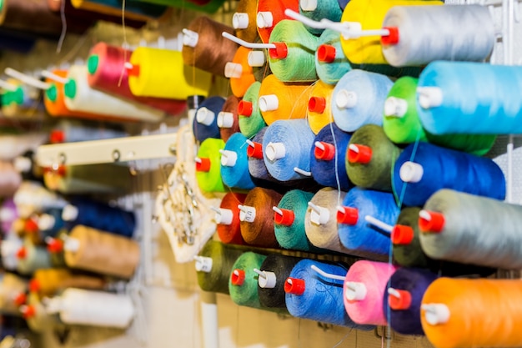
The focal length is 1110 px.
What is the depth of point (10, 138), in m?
1.799
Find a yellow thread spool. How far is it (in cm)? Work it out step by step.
Position in the image: (165, 75)
Edge pixels: (130, 62), (209, 86)
Apparent span = √((209 - 130)² + (86 - 62)²) = 83 px
True span ≈ 9.8 cm
Distance from the camera = focal length × true span / apparent span = 1110 × 9.8 / 83 = 131.1 cm
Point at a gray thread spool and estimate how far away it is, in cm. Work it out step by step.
Position in the image: (439, 34)
Edge pixels: (383, 45), (494, 30)
Apparent span = √((494 - 383)² + (45 - 30)²) = 112 px
True span ≈ 9.3 cm
Distance from the camera = focal length × true span / apparent span = 1110 × 9.3 / 112 = 92.2 cm
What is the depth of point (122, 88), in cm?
138.4
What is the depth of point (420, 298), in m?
0.924
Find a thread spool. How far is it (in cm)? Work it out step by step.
Position in the image: (413, 128)
Edge pixels: (385, 103), (484, 153)
Apparent span = √((484 - 385)² + (153 - 103)²) = 111 px
True span ≈ 9.4 cm
Distance from the camera = focal length × true span / apparent span = 1110 × 9.4 / 111 = 94.0 cm
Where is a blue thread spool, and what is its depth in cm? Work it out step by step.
Position in the image: (444, 174)
Edge pixels: (394, 171), (504, 178)
Apparent span = √((504 - 394)² + (178 - 171)²) = 110 px
True span ≈ 9.4 cm
Distance from the camera = focal length × true span / apparent span = 1110 × 9.4 / 110 = 94.9 cm
